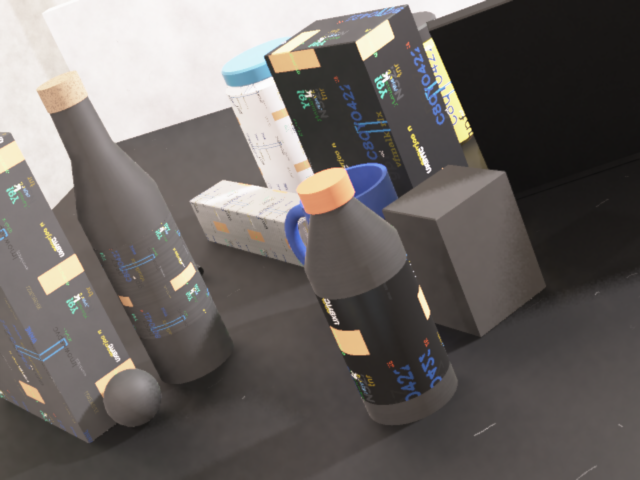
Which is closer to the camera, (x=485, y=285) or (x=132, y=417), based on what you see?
(x=485, y=285)

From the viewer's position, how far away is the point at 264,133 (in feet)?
3.362

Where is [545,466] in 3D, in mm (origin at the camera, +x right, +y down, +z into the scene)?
(116, 117, 610)

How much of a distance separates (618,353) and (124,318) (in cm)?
47.3

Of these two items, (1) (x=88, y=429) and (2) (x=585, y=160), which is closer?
(1) (x=88, y=429)

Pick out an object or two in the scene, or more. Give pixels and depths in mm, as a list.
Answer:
- bottle (137, 241): 811 mm
- ball (132, 397): 800 mm

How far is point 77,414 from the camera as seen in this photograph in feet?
2.687

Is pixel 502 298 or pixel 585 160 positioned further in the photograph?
pixel 585 160

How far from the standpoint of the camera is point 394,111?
0.878 metres

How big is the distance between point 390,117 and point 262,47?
0.718 ft

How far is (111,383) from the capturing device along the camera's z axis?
80.9 cm

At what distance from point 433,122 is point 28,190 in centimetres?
31.3

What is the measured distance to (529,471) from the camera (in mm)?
612

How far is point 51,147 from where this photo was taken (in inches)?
147.78

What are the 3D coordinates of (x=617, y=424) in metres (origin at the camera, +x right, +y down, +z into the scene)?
(0.156, 0.097, 0.618)

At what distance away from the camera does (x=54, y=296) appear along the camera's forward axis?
0.801 m

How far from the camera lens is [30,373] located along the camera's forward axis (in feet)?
2.767

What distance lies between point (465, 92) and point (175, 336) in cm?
26.5
